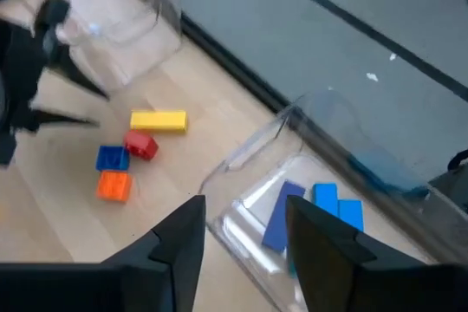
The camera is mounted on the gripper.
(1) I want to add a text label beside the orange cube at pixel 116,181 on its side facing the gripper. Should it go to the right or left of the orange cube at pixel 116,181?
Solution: Right
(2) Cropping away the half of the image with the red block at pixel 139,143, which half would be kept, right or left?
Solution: Right
